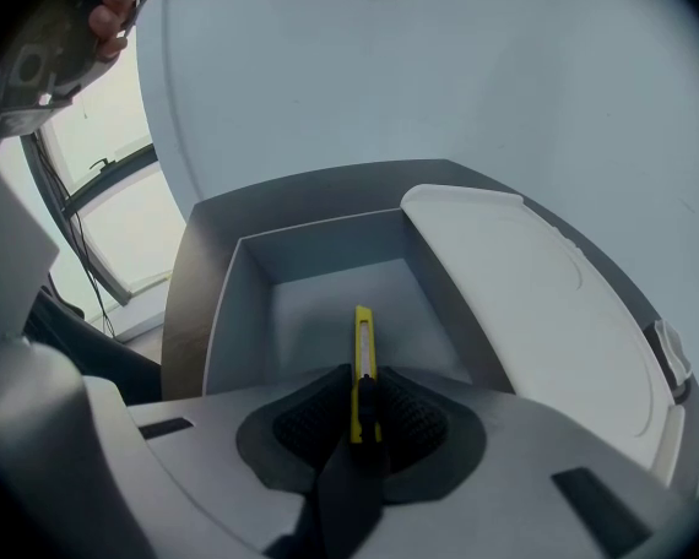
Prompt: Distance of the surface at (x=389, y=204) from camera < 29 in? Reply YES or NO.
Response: YES

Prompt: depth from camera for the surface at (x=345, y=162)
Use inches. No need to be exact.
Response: 27 in

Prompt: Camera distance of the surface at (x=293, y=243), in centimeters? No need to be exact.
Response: 15 cm

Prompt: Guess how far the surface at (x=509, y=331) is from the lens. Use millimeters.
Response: 67 mm

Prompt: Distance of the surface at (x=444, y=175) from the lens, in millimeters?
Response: 465 mm

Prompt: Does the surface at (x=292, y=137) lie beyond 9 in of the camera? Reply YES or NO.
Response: YES

